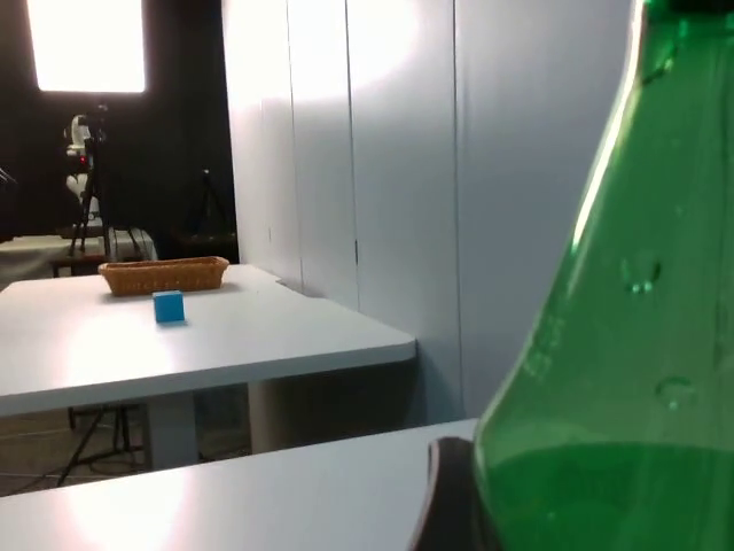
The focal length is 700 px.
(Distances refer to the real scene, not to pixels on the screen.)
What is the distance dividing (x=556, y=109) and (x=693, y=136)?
2.095ft

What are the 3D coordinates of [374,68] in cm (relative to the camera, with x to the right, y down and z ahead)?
(1.4, -36.7, 113.2)

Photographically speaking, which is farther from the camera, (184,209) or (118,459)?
(184,209)

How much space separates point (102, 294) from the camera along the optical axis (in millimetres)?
1765

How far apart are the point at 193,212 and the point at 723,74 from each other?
471.6cm

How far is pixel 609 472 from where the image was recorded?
0.084m

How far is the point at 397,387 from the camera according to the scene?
3.719ft

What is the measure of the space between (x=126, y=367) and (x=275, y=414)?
43.84 inches

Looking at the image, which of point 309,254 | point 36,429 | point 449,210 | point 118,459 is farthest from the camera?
point 36,429

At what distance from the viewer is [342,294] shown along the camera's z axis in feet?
4.569

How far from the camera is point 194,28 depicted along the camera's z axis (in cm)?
446.9

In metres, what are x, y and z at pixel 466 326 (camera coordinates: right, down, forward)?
(0.129, 0.040, 0.895)

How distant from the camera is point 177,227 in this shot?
4.583 meters

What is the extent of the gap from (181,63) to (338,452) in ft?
14.180

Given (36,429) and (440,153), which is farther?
(36,429)

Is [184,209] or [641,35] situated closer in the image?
[641,35]

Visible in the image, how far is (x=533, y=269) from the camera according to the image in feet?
2.422

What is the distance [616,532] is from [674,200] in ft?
0.130

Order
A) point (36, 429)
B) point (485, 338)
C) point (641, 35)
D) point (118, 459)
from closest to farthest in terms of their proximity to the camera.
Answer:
point (641, 35) < point (485, 338) < point (118, 459) < point (36, 429)

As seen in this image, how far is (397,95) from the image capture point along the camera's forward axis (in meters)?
1.052

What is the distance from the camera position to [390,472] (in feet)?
1.898

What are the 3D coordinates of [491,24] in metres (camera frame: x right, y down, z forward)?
(0.140, -0.302, 0.785)

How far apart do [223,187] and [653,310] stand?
4748 mm
